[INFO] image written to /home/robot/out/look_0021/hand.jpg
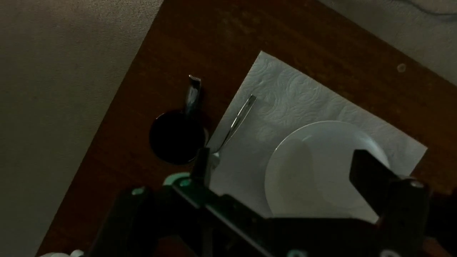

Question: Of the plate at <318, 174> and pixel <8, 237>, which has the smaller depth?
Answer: the plate at <318, 174>

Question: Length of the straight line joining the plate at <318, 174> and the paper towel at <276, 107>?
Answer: 14.4 centimeters

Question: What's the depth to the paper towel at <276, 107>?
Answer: 47.1 centimeters

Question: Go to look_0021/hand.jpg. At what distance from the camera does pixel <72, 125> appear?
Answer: 131.3 centimeters

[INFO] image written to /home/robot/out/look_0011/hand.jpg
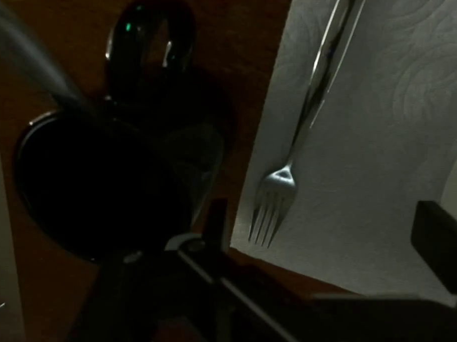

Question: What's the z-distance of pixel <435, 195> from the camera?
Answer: 22.4 centimeters

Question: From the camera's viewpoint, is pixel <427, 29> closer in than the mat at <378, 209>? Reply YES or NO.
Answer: YES

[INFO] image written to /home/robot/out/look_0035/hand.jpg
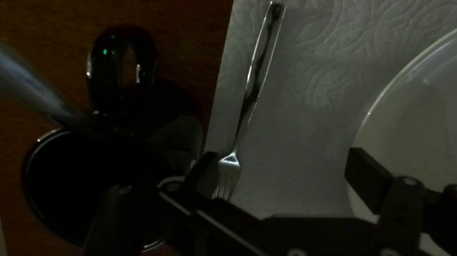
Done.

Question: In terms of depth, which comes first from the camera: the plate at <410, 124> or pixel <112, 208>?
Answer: pixel <112, 208>

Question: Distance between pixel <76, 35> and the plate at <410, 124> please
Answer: 26.5 centimeters

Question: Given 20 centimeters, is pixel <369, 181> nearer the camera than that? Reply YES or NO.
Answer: YES

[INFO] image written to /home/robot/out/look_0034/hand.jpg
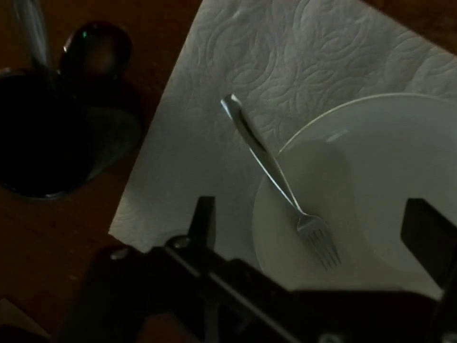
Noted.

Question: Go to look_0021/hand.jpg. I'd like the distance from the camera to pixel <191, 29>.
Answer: 45.9 centimeters

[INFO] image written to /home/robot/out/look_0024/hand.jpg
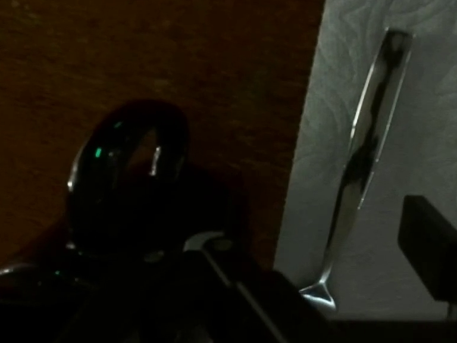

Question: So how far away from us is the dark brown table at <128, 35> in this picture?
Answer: 19.9 centimeters

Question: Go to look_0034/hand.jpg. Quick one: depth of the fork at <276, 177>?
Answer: 30.0 centimeters

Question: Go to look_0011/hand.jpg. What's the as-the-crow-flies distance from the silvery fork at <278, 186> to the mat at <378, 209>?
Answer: 6.8 centimeters

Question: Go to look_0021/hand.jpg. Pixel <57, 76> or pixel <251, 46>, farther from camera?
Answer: pixel <57, 76>

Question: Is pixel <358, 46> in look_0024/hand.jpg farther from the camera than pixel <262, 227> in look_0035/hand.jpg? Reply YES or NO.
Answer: YES

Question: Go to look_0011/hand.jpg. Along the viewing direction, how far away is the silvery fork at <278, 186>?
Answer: 24.8 centimeters

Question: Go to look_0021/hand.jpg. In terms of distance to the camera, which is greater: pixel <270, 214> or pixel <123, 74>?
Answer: pixel <123, 74>

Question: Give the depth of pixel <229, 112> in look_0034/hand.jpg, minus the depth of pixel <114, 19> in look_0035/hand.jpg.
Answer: 11.1 centimeters

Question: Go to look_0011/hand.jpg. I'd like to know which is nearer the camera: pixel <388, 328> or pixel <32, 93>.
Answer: pixel <388, 328>

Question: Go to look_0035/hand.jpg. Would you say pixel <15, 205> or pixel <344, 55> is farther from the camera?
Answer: pixel <15, 205>

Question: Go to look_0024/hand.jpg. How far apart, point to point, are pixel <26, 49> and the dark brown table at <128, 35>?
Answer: 5.6 centimeters

